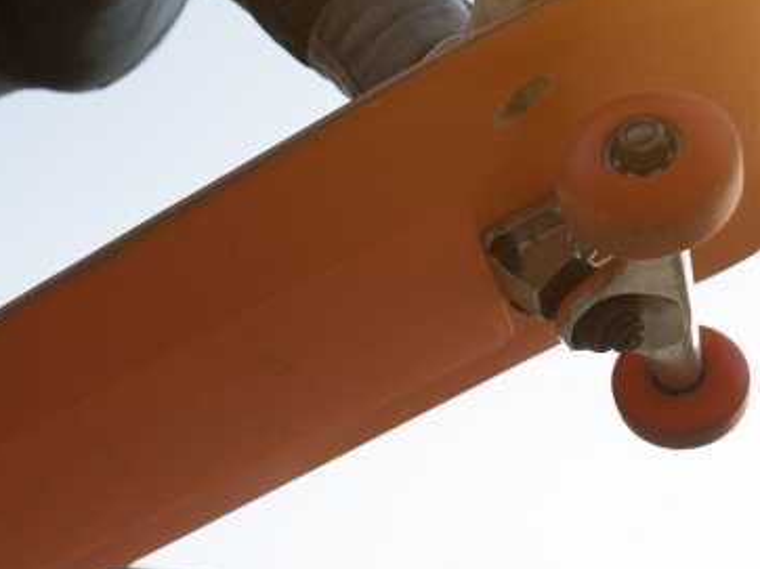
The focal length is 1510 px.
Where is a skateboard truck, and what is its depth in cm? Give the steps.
Pixel: (637, 261)
Edge pixels: (620, 101), (662, 446)
Size in pixels = √((662 − 620)² + (446 − 101)²) = 348 px
True size ≈ 13.5 cm
Distance from the camera = focal length × true size / size in pixels = 1510 × 13.5 / 348 = 58.6 cm
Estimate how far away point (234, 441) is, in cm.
70.2
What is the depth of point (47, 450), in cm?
67.5
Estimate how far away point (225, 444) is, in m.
0.70
